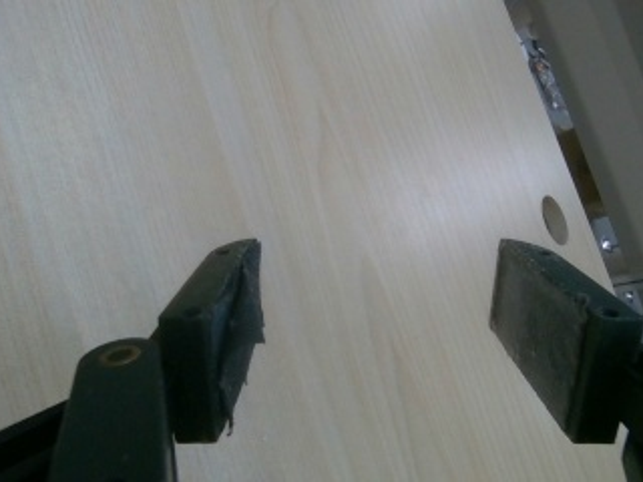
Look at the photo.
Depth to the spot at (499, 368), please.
293 mm

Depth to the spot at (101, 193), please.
164 mm

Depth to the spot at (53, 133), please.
160 mm

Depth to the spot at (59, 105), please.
163 mm

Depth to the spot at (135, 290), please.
163 mm

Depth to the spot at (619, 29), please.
1087 mm

